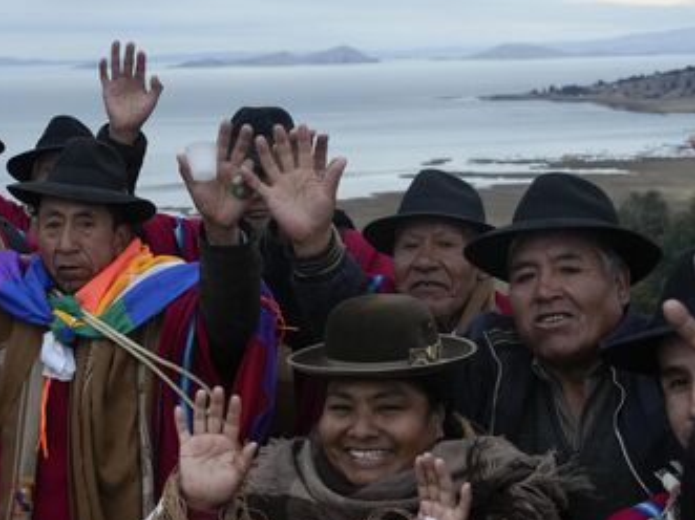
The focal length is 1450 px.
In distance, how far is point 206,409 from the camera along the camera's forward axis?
3956 millimetres

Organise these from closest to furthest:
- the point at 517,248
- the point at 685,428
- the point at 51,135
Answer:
the point at 685,428 → the point at 517,248 → the point at 51,135

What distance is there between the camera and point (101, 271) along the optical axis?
15.9 feet

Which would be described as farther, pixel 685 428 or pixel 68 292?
pixel 68 292

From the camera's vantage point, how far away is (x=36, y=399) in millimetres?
4649

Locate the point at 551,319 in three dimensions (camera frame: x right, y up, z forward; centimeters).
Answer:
(59, -17, 428)

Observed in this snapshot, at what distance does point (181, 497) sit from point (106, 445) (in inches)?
35.0

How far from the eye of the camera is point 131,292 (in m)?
4.72

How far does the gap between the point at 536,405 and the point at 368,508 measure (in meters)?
0.85

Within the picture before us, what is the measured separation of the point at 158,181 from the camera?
132ft

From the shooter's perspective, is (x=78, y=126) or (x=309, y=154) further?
(x=78, y=126)

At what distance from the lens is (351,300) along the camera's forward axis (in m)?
3.96

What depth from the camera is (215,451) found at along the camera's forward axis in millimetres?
3856

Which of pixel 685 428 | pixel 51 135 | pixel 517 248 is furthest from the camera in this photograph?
pixel 51 135

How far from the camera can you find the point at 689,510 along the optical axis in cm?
280

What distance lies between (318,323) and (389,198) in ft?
110

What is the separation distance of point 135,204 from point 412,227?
1.08 meters

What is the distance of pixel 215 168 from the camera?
4.53 metres

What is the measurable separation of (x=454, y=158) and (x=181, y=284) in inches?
1994

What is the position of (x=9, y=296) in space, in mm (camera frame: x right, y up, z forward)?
(-1104, -120, 4691)

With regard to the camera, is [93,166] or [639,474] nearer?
[639,474]

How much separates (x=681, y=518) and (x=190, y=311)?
7.21 ft

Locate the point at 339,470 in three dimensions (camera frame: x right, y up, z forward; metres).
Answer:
(-0.02, -0.55, 3.80)
